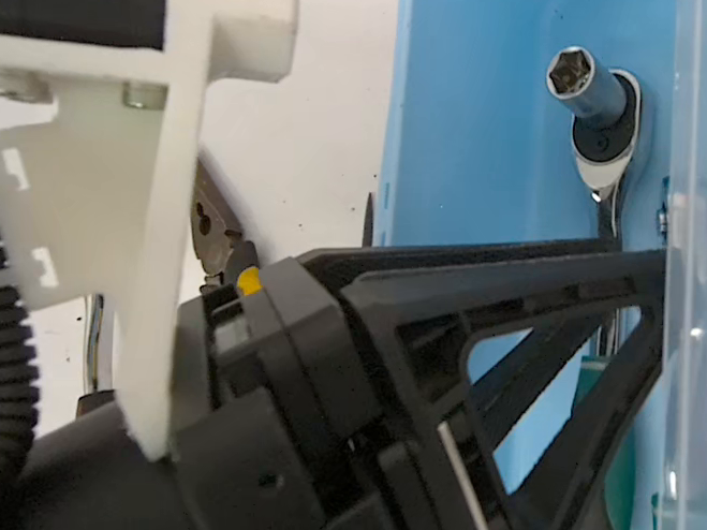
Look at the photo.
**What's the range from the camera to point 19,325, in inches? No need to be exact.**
The estimated depth of point 19,325 from the camera is 5 inches.

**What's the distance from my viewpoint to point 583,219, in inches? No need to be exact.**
From the look of it, point 583,219 is 9 inches from the camera.

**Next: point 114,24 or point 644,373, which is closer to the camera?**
In the depth comparison of point 114,24 and point 644,373, the closer one is point 114,24.

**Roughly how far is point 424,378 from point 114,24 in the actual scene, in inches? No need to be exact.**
The segment joining point 424,378 and point 114,24 has a length of 3 inches.

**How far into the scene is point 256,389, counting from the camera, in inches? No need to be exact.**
Point 256,389 has a depth from the camera of 5 inches.

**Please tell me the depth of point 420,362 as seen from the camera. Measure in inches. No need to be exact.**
From the viewpoint of this photo, point 420,362 is 5 inches away.

